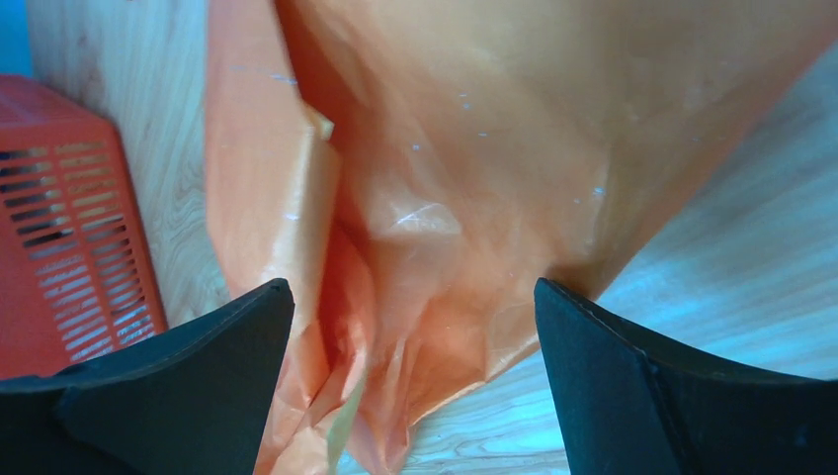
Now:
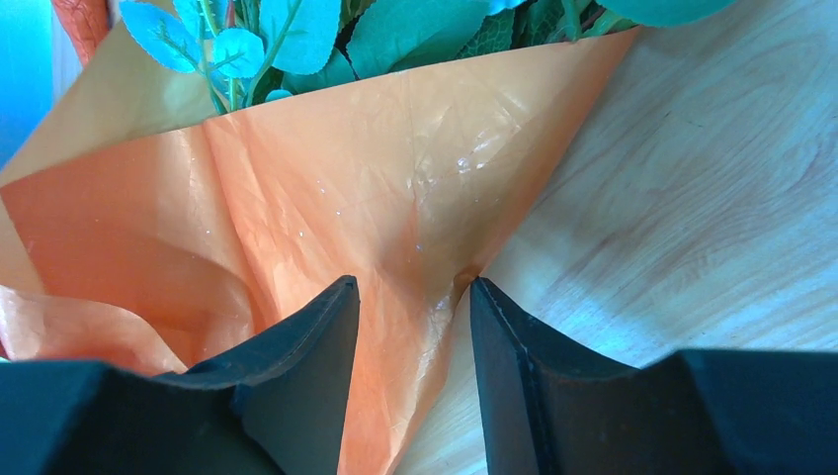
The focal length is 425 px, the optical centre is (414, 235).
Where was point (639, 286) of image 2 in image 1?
[779, 186]
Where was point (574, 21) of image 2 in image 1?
out of view
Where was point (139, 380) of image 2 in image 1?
on the gripper
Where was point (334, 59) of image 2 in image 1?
out of view
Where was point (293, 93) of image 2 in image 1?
out of view
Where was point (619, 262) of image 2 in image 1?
[759, 157]
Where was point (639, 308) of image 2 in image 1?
[771, 210]
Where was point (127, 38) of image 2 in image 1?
out of view
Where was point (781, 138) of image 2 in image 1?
out of view
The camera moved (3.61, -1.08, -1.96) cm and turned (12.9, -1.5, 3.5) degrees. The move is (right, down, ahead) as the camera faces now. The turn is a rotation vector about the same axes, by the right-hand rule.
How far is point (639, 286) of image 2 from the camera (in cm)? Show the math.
Match in image 1: (779, 186)
Lens distortion: small
Without the rotation = (779, 186) rotated by (-12.9, 1.5, -3.5) degrees = (795, 259)
Parallax in x = 795 - 639 = 156 px
Pixels from centre = 795 - 414 = 381 px
Depth = (focal length * move right - pixels from centre * move ahead) / parallax = (425 * 3.61 - 381 * (-1.96)) / 156 = (1534.25 - (-746.76)) / 156 = 2281.01 / 156 = 14.6 cm
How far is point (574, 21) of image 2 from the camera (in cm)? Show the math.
Match in image 1: out of view, so can't triangulate
Depth ~ 11.2 cm
